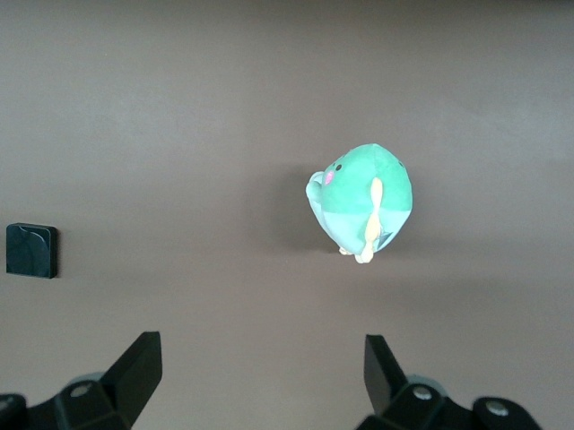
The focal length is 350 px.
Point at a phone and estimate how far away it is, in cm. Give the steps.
Location: (31, 252)
Endpoints: (6, 250), (57, 250)
Size in pixels = 57 - 6 = 51 px
Actual size ≈ 7.8 cm
Depth = focal length × actual size / size in pixels = 350 × 7.8 / 51 = 53.5 cm
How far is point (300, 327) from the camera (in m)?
0.571
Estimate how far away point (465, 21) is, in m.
0.506
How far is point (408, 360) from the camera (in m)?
0.573
